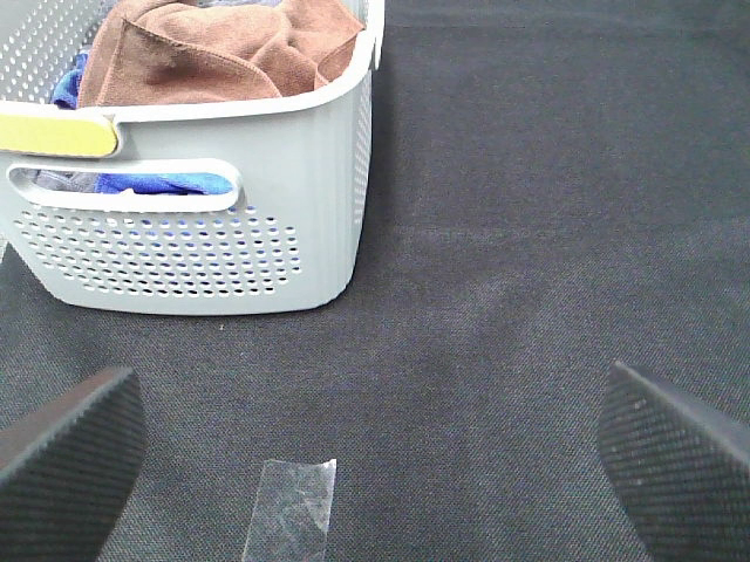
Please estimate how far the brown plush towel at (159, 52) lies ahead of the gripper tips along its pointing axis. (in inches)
~14.0 inches
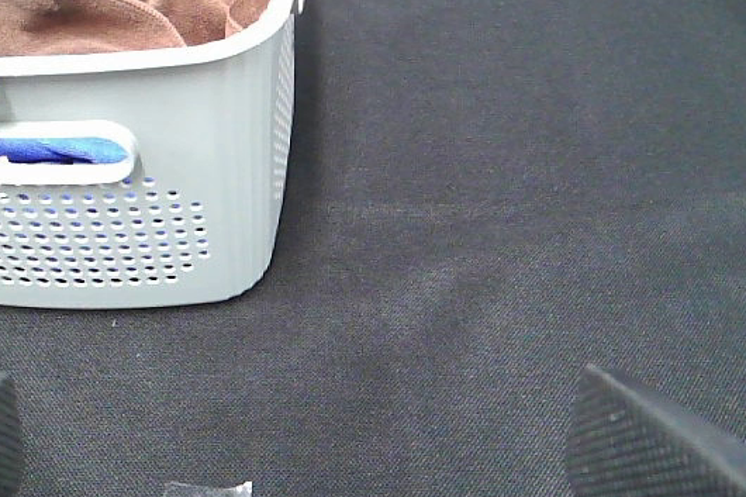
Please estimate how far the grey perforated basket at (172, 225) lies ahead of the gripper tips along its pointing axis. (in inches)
~9.4 inches
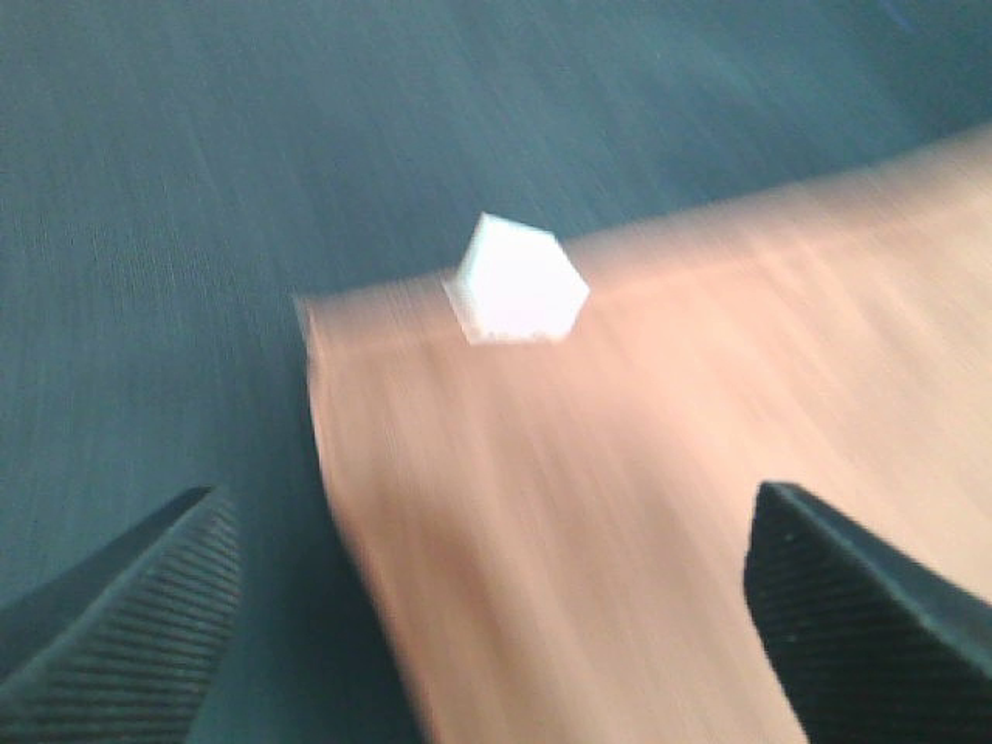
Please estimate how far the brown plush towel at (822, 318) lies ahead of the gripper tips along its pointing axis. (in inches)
~6.6 inches
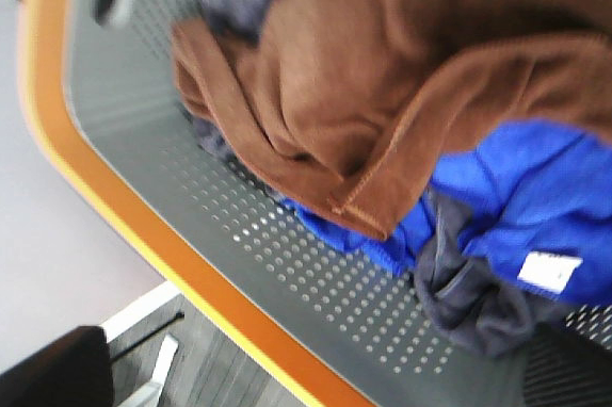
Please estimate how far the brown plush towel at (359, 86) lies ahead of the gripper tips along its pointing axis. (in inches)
~8.6 inches
